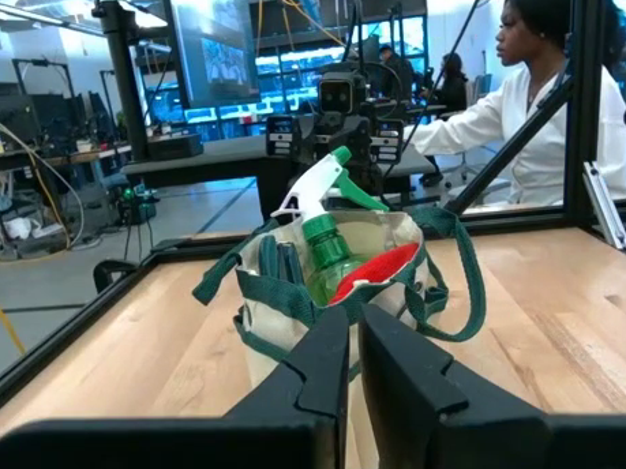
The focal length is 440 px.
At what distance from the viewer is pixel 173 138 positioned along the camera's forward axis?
1129mm

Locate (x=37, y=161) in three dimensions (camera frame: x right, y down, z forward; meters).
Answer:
(-2.729, -0.722, 4.312)

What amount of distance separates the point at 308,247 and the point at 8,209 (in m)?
5.438

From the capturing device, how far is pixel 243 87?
1.389 meters

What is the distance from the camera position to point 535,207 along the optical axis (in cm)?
78.7

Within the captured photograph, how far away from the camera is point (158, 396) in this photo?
1.351ft

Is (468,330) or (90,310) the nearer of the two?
(468,330)

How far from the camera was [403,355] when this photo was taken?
7.7cm

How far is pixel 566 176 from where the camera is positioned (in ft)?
2.344

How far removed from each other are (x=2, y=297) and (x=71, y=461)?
157.29 inches

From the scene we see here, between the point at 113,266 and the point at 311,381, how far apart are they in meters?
0.732

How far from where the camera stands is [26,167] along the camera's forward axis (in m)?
4.239

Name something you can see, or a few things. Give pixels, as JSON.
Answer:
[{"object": "person", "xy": [535, 89]}]

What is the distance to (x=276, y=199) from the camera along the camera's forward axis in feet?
3.620

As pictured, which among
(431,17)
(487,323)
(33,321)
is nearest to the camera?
(487,323)

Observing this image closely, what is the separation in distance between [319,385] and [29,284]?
414.8 cm

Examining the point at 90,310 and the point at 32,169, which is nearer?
the point at 90,310

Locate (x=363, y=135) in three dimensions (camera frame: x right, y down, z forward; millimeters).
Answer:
(61, -121, 544)
